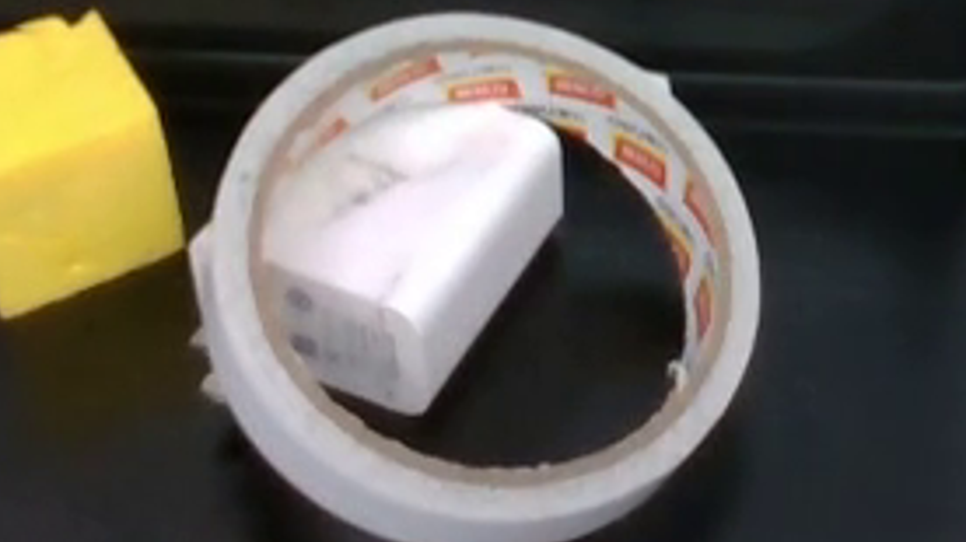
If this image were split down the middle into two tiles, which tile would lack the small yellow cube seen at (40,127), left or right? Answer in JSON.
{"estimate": "right"}
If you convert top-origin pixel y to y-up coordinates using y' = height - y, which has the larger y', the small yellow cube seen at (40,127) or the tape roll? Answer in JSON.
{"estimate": "the small yellow cube"}
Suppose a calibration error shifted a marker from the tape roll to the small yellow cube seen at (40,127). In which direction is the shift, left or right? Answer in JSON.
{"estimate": "left"}
